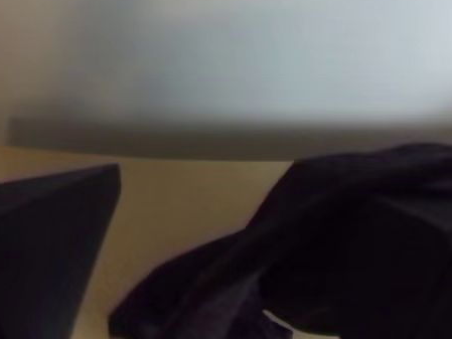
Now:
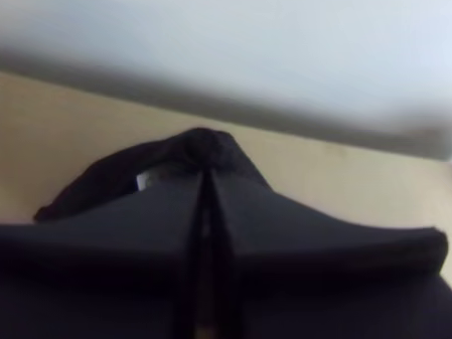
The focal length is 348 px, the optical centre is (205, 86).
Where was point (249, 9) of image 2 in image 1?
[295, 37]
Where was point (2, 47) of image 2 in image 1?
[49, 118]
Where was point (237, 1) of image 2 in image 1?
[281, 31]
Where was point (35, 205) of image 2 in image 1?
[117, 285]
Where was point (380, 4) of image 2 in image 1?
[426, 2]
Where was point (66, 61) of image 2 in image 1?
[118, 121]
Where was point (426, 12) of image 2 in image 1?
out of view
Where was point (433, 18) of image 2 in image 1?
out of view
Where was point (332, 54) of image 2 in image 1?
[387, 62]
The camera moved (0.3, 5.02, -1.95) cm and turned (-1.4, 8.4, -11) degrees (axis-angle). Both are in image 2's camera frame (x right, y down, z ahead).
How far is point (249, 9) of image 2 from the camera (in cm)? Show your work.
In image 1: (295, 37)
Lens distortion: small
With the camera's turn undone = (295, 37) rotated by (1.4, -8.4, 11) degrees = (251, 43)
Parallax in y = 43 - 9 = 34 px
Pixels from centre = 43 - 86 = -43 px
Depth = (focal length × move down - pixels from centre × move ahead) / parallax = (348 × 5.02 - (-43) × (-1.95)) / 34 = (1746.96 - 83.85) / 34 = 1663.11 / 34 = 48.9 cm
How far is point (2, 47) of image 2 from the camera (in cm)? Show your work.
In image 1: (49, 118)
Lens distortion: too large to triangulate
Depth by eye ≈ 53.3 cm
